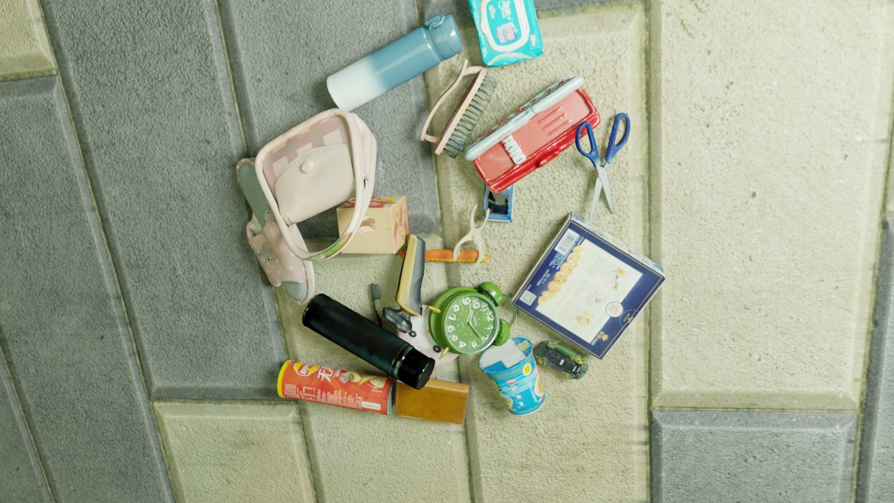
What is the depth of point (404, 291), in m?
1.044
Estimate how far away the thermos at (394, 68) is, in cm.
98.6
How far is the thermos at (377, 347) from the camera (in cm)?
112.4
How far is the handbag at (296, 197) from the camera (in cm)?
100.3
